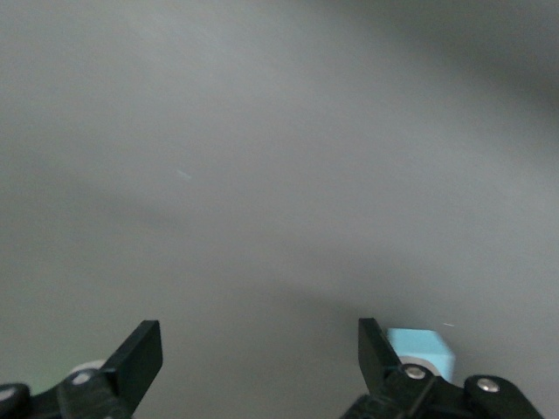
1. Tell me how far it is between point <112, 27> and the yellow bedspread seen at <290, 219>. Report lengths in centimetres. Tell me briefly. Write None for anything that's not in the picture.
None
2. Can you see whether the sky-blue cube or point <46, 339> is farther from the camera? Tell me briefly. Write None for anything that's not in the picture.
My answer is point <46, 339>.
